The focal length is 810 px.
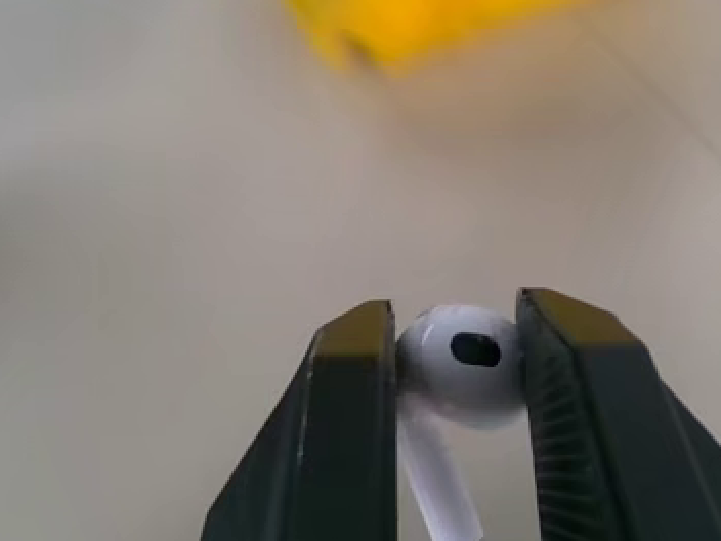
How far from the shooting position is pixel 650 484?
2.43 inches

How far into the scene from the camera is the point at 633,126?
0.28 metres

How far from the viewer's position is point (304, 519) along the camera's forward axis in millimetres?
62

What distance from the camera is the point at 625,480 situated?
0.203 feet

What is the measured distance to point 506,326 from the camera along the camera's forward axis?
0.315 feet

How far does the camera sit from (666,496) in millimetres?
61

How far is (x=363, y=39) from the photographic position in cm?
29.9

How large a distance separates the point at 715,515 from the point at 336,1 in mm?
263

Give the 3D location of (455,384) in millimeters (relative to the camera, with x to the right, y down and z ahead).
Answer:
(11, 13, 93)

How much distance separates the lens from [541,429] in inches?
3.23

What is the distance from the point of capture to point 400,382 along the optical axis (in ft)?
0.32

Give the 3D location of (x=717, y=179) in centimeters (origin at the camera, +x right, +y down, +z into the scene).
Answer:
(11.9, -3.0, 26.1)

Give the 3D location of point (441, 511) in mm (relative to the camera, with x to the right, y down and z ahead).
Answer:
(11, 33, 110)
